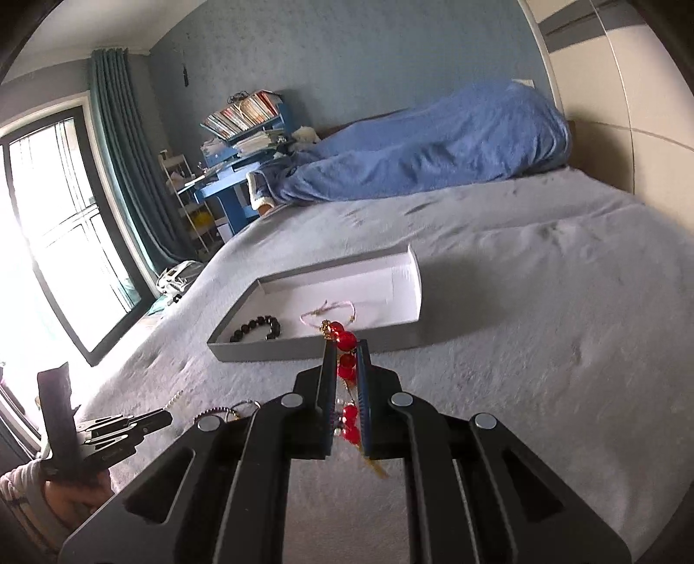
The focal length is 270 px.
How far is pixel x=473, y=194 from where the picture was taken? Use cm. 68.0
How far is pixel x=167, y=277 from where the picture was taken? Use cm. 161.2
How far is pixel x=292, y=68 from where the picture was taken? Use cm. 141.8
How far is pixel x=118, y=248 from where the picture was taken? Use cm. 154.9
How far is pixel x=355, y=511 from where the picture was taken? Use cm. 14.2
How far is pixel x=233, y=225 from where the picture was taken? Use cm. 194.6
